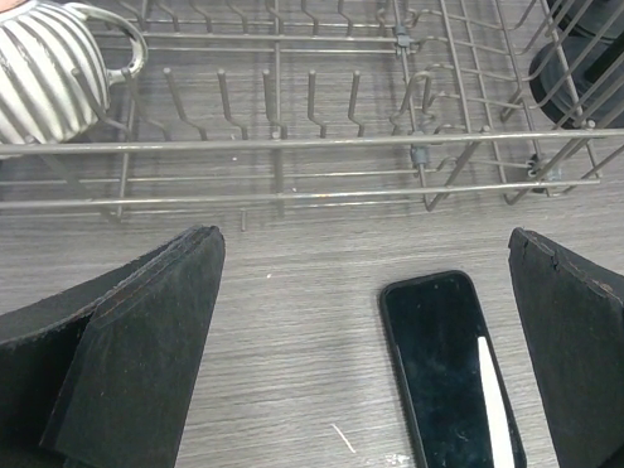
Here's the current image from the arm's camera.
Input: Checking: how far is the black phone from my camera right now?
Output: 354 mm
Input: Align with the striped mug: left or right?
Output: left
Input: Determine the axial distance between the fingertips and the striped mug.
Output: 135 mm
Input: how much do we shift the wrist sideways to center the fingers on the black phone
Output: right by 58 mm
